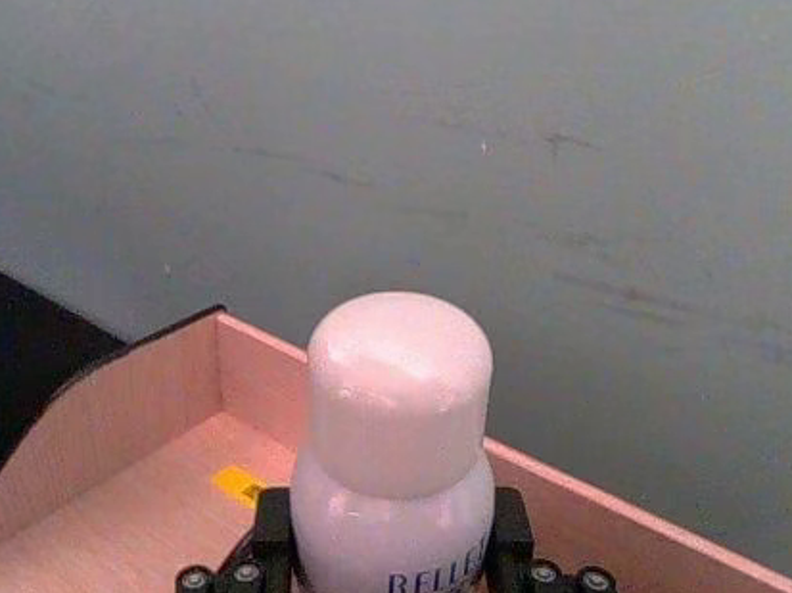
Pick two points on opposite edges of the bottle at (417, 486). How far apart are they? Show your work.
Physical span ≈ 3.8 cm
Edge pixels: (292, 486), (491, 486)
Span in the image = 491 − 292 = 199 px
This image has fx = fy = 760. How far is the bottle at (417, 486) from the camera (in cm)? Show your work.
Depth = focal length × physical span / span in the image = 760 × 3.8 / 199 = 14.5 cm
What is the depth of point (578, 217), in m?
0.319
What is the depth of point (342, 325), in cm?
13.6
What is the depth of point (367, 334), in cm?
13.2
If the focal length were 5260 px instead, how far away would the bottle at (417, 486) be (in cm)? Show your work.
Depth = focal length × physical span / span in the image = 5260 × 3.8 / 199 = 100.4 cm
